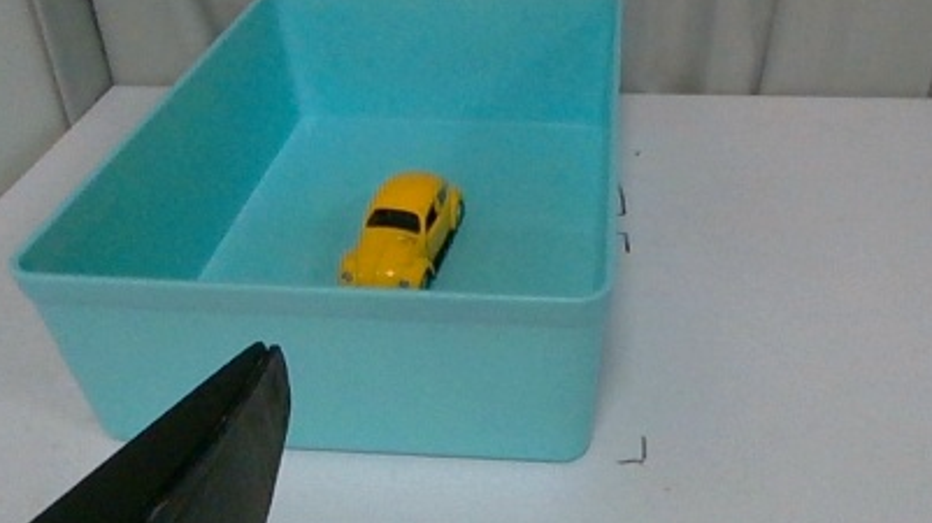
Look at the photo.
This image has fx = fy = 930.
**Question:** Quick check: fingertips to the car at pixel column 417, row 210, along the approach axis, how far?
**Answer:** 32.7 cm

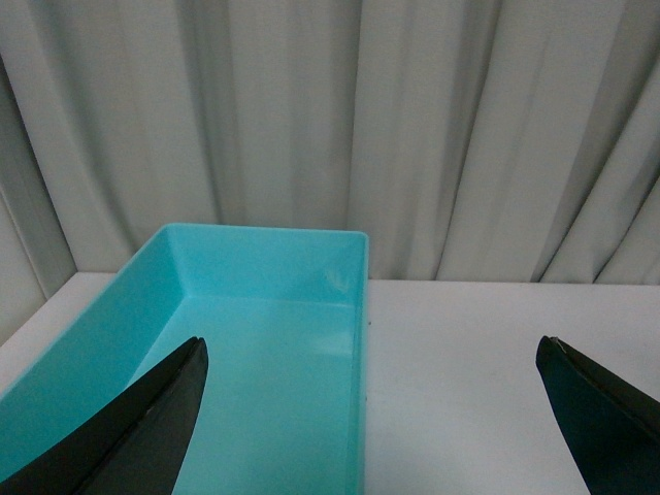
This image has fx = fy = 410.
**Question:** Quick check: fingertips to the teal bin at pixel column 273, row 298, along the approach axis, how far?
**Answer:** 34.6 cm

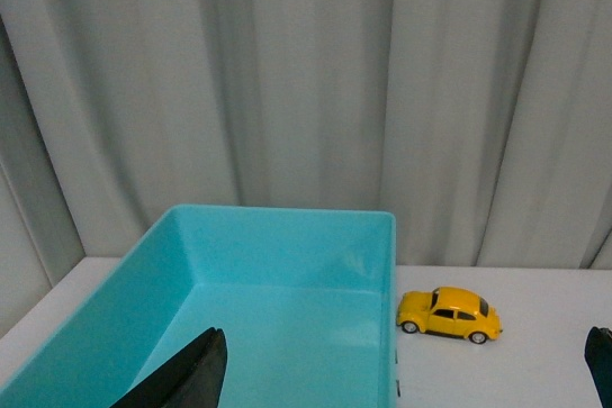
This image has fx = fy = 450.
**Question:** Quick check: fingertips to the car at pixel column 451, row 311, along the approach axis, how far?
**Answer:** 26.9 cm

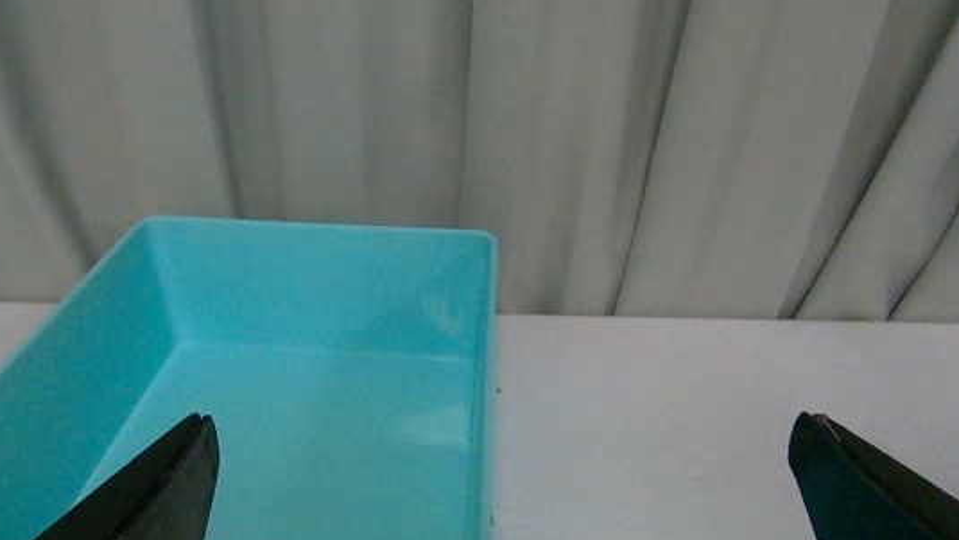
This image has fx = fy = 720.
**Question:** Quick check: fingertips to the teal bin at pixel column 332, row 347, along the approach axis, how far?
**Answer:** 34.5 cm

